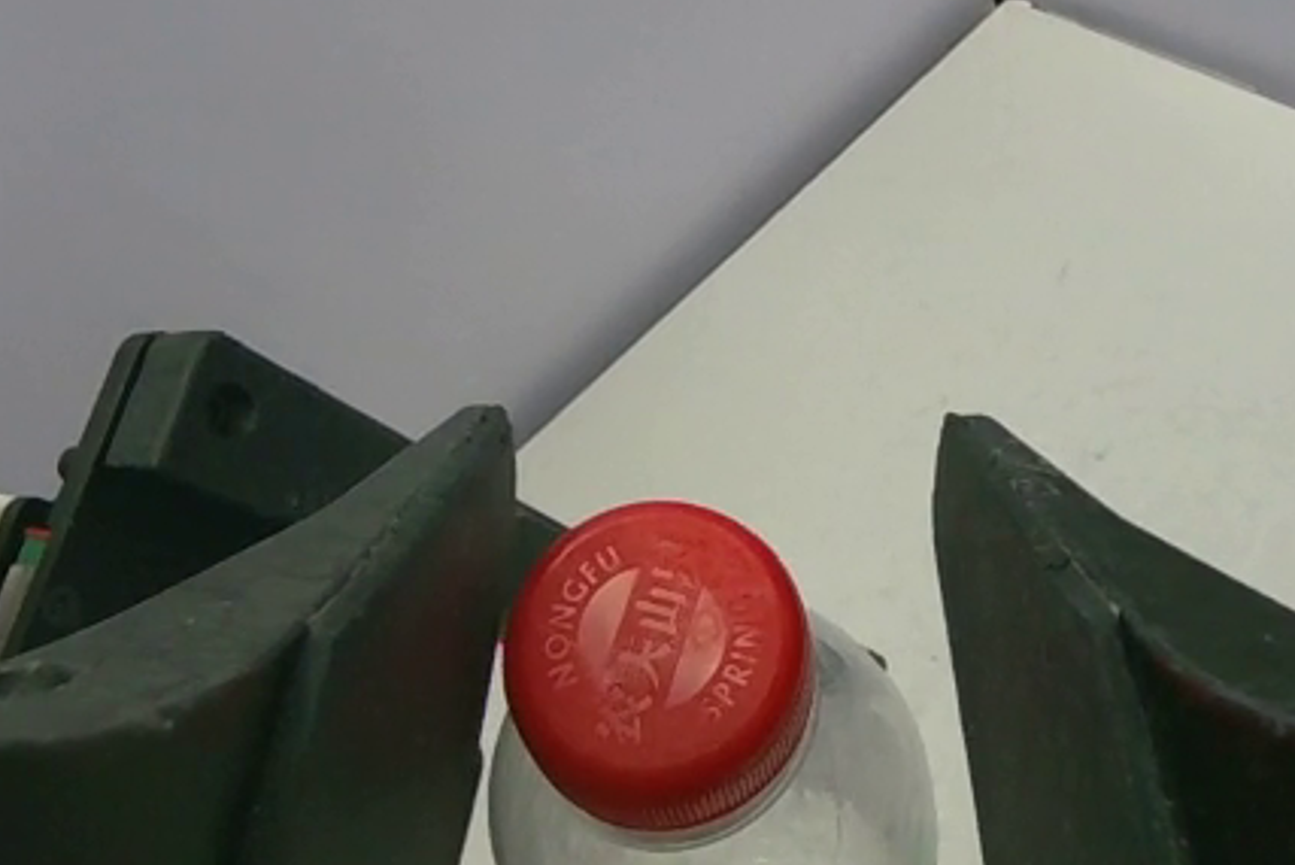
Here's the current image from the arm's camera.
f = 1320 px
Judging by the image, how wide do you think the red cap is? A rough figure will do. 0.03 m.
What depth would a depth sensor at the camera report for the red cap? A rough figure will do. 0.13 m.
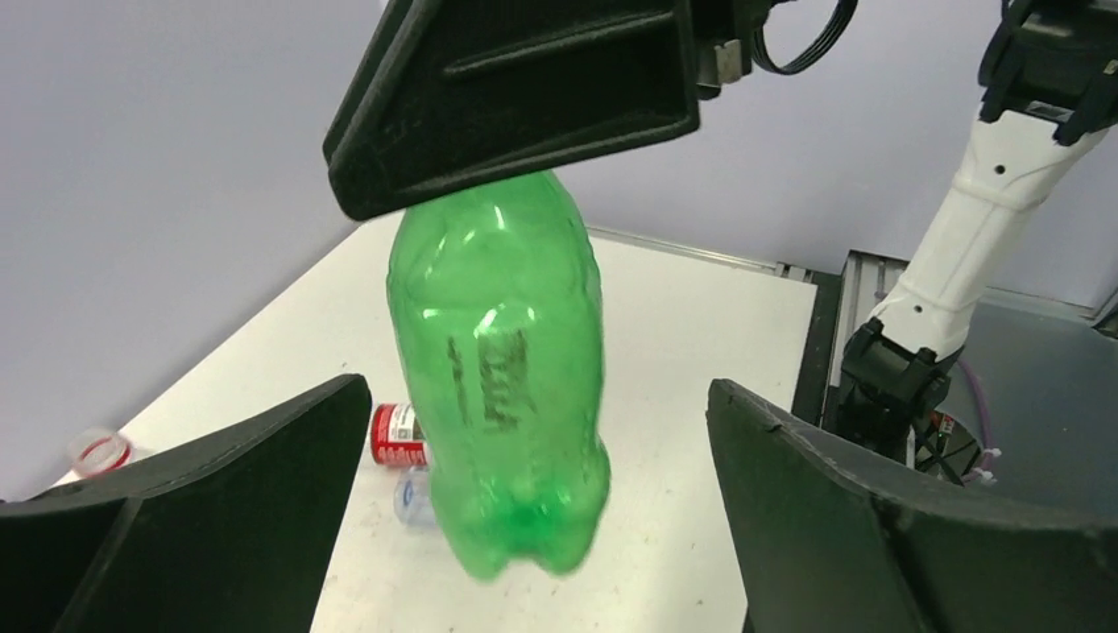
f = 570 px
Judging by the image, how wide do you think the bottle seen at (495,282) is? A rough figure will do. 0.05 m.
What depth would a depth sensor at the camera report for the bottle seen at (495,282)? A rough figure will do. 0.13 m.
